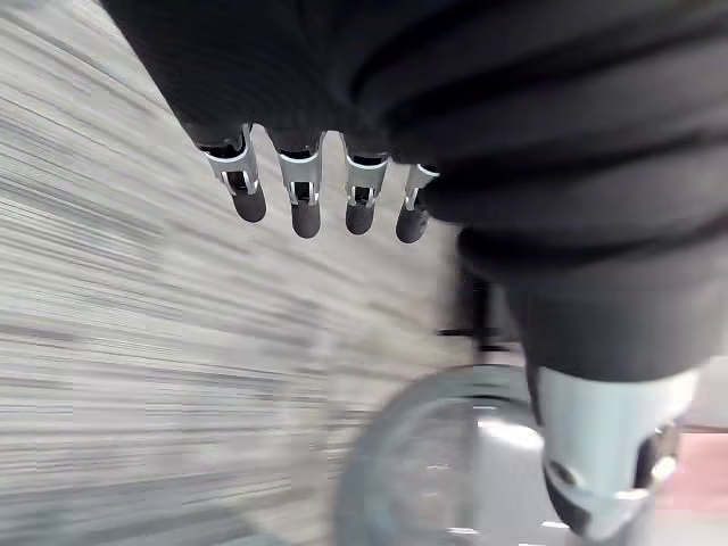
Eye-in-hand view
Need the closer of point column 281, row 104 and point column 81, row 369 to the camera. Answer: point column 281, row 104
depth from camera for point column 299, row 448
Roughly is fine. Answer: about 68 centimeters
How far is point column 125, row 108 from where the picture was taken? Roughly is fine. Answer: about 55 centimeters
